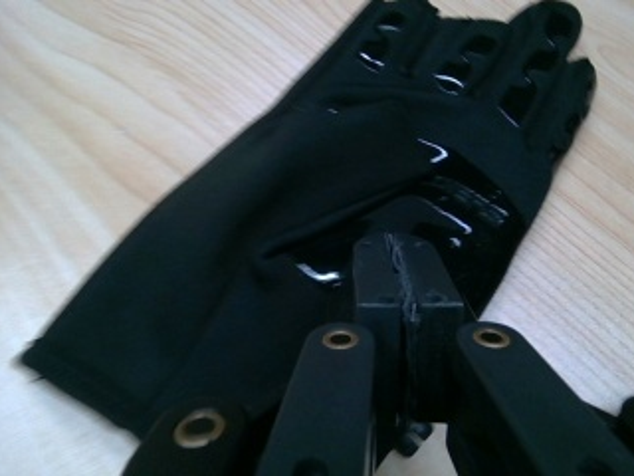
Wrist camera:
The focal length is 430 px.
What's the range from the camera to the spot at 288,229? Give it in millimeters.
Answer:
124
What's the range from the camera to the spot at 543,254? Give it in millimeters.
Answer:
134
What's the range from the camera to the spot at 167,38? Give it in millimeters.
Answer:
187
What's the range from the camera to the spot at 476,133? Give it in millimeters.
Answer:
144
What's the range from the camera to the spot at 105,455? Give it in millimeters.
Answer:
112
What's the range from the camera to the spot at 353,225? Give it in millimeters.
Answer:
127
The spot at 595,32 is how far from the camera? Give it in millimeters.
Answer:
184
